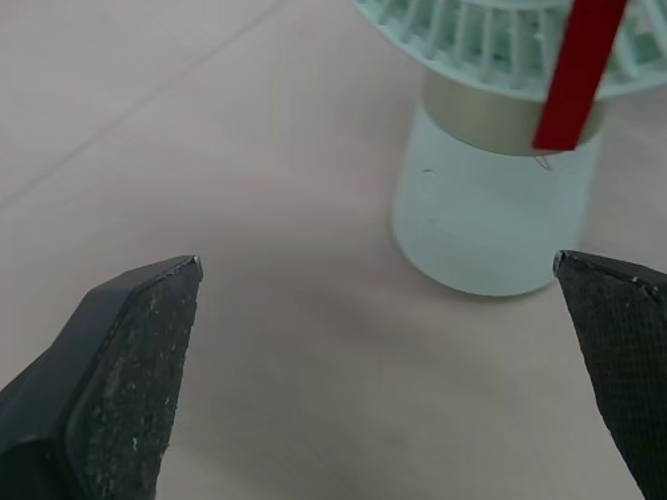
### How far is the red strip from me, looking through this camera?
~10.6 centimetres.

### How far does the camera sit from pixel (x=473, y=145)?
~17.6 centimetres.

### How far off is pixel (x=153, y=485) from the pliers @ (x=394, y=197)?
No pliers in view, so I can't say.

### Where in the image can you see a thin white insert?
I can't tell, because I don't see any thin white insert.

